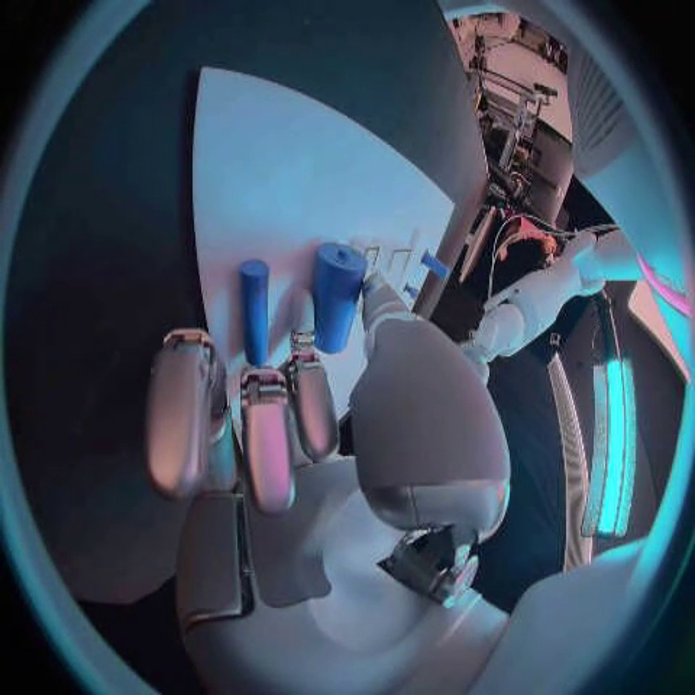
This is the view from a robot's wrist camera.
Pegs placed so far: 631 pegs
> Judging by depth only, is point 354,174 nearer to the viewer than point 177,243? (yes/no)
No.
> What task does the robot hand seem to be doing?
Handling blue pegs at a board
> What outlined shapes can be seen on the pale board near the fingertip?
Small rectangular outlines
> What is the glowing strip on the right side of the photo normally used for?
It is normally used to give off light.
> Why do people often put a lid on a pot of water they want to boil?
A lid keeps the heat in so the water boils faster.
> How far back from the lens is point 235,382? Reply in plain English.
The z-distance from the camera to point 235,382 is 12.4cm.
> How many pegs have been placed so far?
631 pegs
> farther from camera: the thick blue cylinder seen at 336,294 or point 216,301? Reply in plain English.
Of the pair the thick blue cylinder seen at 336,294 and point 216,301, the one farther out is the thick blue cylinder seen at 336,294.
